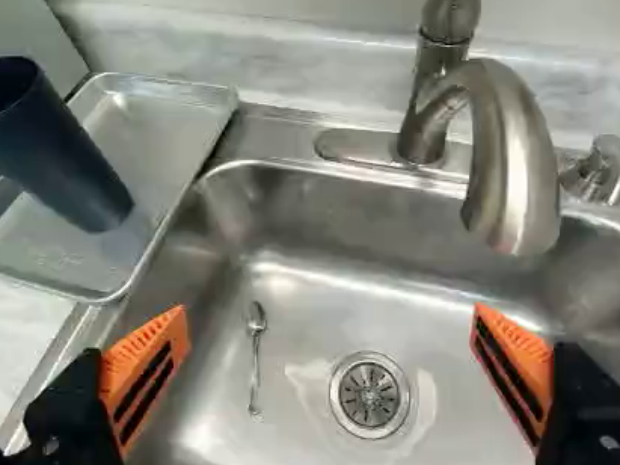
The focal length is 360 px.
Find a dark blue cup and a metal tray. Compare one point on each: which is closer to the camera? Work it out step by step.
Dark blue cup: pixel (50, 148), depth ≈ 31.3 cm
Metal tray: pixel (26, 267), depth ≈ 39.1 cm
Comparison: 31.3 < 39.1
Answer: dark blue cup
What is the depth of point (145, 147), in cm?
48.3
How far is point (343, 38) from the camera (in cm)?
43.9
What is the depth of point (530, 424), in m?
0.13
